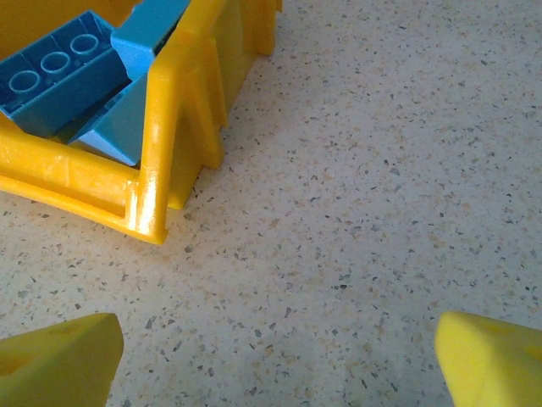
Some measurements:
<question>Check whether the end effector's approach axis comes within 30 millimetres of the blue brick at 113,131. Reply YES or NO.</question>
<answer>NO.</answer>
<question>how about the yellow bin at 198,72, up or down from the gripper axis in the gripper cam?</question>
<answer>Up.</answer>
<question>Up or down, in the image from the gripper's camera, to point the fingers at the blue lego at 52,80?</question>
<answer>Up.</answer>
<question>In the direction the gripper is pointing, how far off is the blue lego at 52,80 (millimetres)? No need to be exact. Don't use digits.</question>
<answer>Ninety-six millimetres.</answer>
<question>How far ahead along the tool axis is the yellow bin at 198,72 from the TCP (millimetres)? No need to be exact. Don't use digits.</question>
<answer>Fifty-six millimetres.</answer>
